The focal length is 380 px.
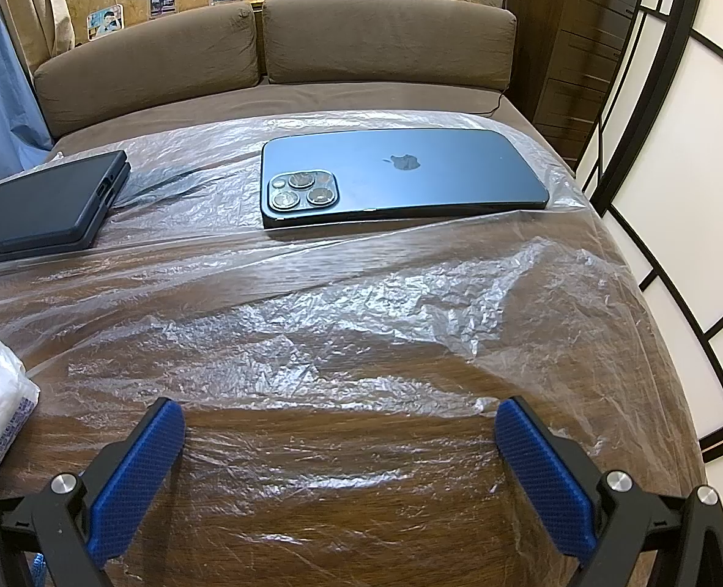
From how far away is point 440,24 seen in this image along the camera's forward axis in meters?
1.04

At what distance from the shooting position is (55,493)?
0.05 meters

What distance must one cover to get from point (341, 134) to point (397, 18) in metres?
1.20

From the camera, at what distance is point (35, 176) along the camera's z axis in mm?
163

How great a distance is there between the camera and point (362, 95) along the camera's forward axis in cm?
113.8

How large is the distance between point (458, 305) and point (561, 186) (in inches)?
4.42

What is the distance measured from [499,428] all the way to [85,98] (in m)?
1.62

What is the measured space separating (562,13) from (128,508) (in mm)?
1562

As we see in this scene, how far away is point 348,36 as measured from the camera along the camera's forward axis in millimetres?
1069

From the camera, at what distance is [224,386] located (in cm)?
11.3

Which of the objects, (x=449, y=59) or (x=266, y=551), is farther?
(x=449, y=59)

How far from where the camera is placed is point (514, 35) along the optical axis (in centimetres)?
107.6

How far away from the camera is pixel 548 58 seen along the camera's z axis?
1.07 m

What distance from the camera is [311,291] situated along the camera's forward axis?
0.14 m

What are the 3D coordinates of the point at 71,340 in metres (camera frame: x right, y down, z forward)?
(-0.117, 0.019, 0.118)

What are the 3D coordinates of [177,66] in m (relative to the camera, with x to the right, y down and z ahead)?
(-0.636, -0.810, 1.036)

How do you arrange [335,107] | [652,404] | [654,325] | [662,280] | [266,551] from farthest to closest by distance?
[335,107], [662,280], [654,325], [652,404], [266,551]

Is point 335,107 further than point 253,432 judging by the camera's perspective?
Yes

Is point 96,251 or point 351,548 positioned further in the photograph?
point 96,251

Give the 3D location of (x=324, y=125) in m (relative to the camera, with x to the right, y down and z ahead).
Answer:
(-0.021, -0.099, 0.205)

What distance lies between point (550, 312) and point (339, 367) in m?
0.09

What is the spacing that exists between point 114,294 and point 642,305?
0.23m

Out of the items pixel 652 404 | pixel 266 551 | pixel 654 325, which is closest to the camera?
pixel 266 551
